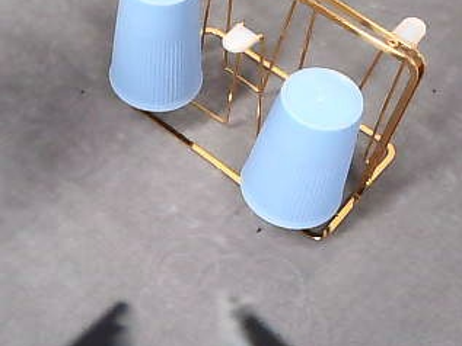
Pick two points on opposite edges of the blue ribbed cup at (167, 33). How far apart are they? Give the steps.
Real size ≈ 6.5 cm
Opposite edges: (115, 33), (198, 33)
Size in the image = 198 - 115 = 83 px
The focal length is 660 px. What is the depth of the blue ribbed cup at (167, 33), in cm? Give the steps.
Distance = focal length * real size / size in the image = 660 * 6.5 / 83 = 51.7 cm
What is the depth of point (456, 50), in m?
0.667
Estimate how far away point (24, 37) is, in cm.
64.6
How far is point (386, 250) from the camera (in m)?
0.547
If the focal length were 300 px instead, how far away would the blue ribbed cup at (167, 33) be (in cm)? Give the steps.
Distance = focal length * real size / size in the image = 300 * 6.5 / 83 = 23.5 cm
